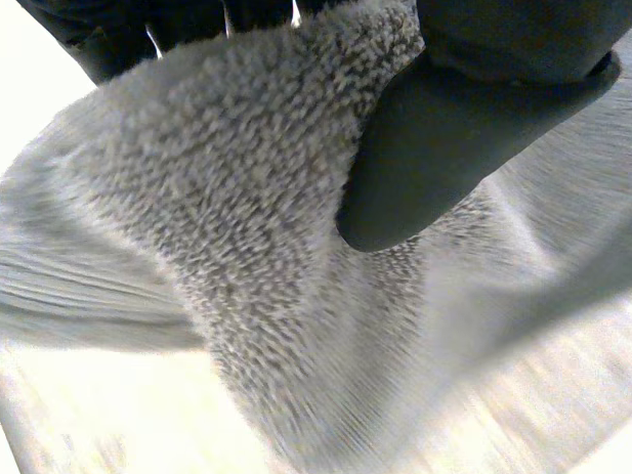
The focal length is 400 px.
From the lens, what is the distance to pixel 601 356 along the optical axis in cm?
60.0

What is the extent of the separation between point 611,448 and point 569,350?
13.4 cm

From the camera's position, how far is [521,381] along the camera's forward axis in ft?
1.924

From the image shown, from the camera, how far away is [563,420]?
573 millimetres

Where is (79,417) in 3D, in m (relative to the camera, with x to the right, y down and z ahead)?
(-0.327, 0.250, 0.550)

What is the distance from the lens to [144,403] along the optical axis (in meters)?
0.558

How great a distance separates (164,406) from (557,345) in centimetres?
58.5

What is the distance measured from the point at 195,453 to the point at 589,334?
0.607 meters

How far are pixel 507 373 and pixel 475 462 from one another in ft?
0.437

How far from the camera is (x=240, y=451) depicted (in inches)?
21.50

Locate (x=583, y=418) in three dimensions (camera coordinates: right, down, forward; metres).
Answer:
(0.389, 0.264, 0.575)

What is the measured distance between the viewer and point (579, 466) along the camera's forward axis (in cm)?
55.0

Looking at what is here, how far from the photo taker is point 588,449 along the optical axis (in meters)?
0.563

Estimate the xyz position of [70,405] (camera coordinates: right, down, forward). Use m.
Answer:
(-0.342, 0.235, 0.553)

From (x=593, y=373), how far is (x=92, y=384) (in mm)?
731

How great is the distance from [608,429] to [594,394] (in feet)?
0.158

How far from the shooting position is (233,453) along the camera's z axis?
0.545 metres

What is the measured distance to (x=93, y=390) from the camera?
1.837 feet
